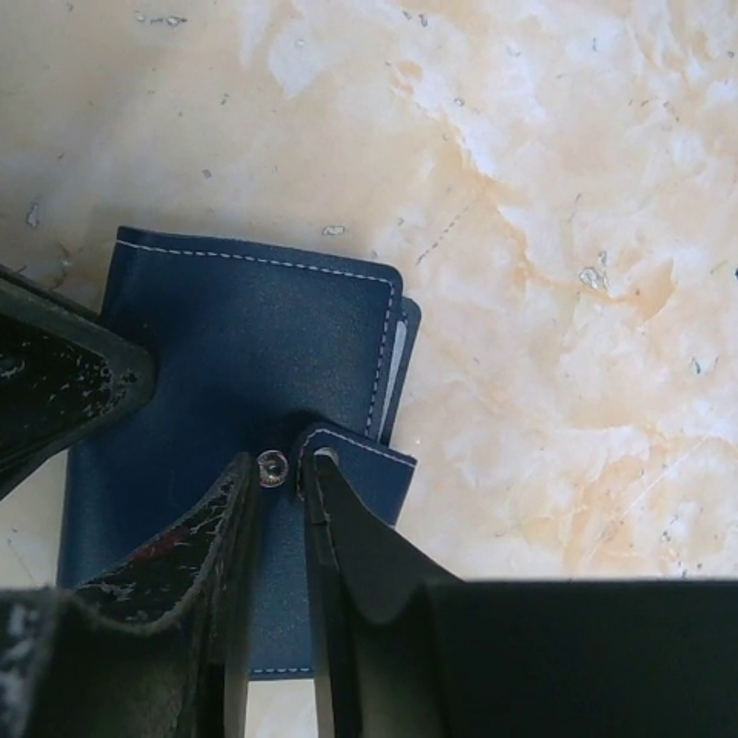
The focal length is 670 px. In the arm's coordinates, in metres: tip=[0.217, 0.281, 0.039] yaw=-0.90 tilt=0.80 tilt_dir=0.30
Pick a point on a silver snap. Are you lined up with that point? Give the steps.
Silver snap: pixel (275, 469)
Going straight down, the gripper lands at: (259, 445)
Gap right in the image ≈ 0.003 m
Gap up in the image ≈ -0.005 m
Image right, in the arm's axes = (cos(yaw), sin(yaw)) = (cos(-0.90), sin(-0.90)) = (0.622, -0.783)
Image up, in the arm's axes = (-sin(yaw), cos(yaw)) = (0.783, 0.622)
Move = gap right × image right + gap up × image up = 0.003 × (0.622, -0.783) + (-0.005) × (0.783, 0.622) = (-0.002, -0.005) m
New position = tip + move = (0.217, 0.281) + (-0.002, -0.005) = (0.215, 0.276) m
Distance to move = √((-0.002)² + (-0.005)²) = 0.005 m
Lined up (within 0.02 m)? 0.005 < 0.02, so yes
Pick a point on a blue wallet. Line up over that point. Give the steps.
Blue wallet: pixel (275, 326)
Going straight down, the gripper lands at: (259, 445)
Gap right in the image ≈ 0.004 m
Gap up in the image ≈ 0.030 m
Image right, in the arm's axes = (cos(yaw), sin(yaw)) = (cos(-0.90), sin(-0.90)) = (0.622, -0.783)
Image up, in the arm's axes = (-sin(yaw), cos(yaw)) = (0.783, 0.622)
Move = gap right × image right + gap up × image up = 0.004 × (0.622, -0.783) + 0.030 × (0.783, 0.622) = (0.026, 0.016) m
New position = tip + move = (0.217, 0.281) + (0.026, 0.016) = (0.243, 0.297) m
Distance to move = √(0.026² + 0.016²) = 0.031 m
Already lined up (within 0.02 m)? 0.031 ≥ 0.02, so no
